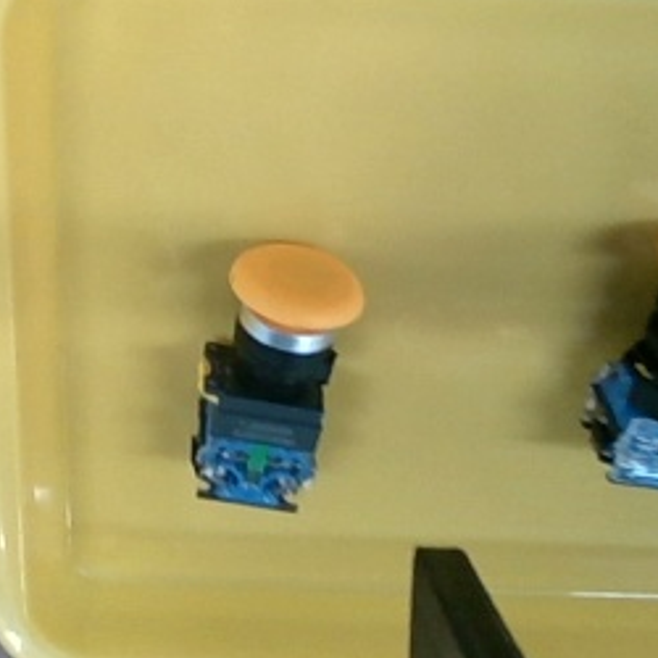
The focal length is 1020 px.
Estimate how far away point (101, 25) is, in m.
0.282
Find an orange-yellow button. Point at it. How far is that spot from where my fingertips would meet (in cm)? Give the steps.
Where the fingertips would meet: pixel (123, 572), depth: about 16.4 cm
Orange-yellow button: pixel (298, 288), depth: about 29.1 cm
Forward = object depth - fingertip depth = 29.1 - 16.4 = 12.7 cm
Right of the fingertips: about 4.1 cm
Down from the fingertips: about -3.5 cm
Total distance = sqrt(forward^2 + right^2 + down^2) = sqrt(12.7^2 + 4.1^2 + (-3.5)^2) = 13.8 cm
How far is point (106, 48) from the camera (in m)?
0.285
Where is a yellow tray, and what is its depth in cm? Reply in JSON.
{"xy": [480, 103], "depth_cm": 29.1}
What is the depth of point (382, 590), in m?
0.363
